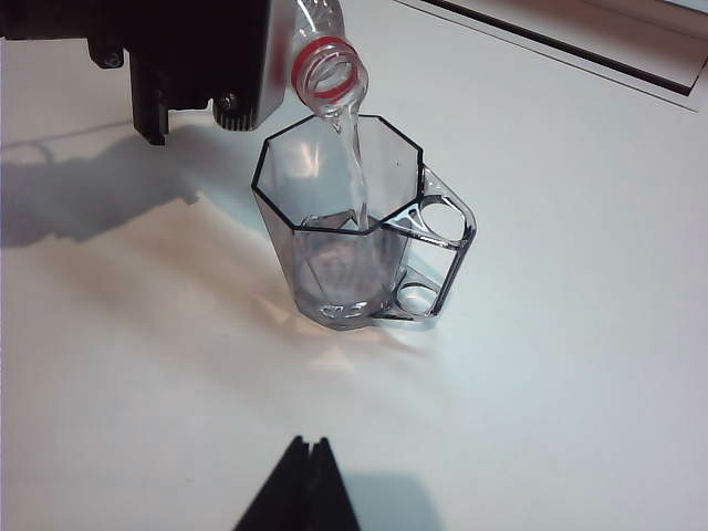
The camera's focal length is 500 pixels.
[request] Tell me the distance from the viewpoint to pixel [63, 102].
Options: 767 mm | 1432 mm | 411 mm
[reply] 411 mm
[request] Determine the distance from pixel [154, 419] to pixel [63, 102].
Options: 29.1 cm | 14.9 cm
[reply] 29.1 cm
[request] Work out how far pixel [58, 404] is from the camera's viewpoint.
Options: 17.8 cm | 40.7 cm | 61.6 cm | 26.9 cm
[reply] 26.9 cm
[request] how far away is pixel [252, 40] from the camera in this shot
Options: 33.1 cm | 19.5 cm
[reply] 19.5 cm
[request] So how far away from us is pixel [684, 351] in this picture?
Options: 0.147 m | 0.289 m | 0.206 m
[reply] 0.289 m
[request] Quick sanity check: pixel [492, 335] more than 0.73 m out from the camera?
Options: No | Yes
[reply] No
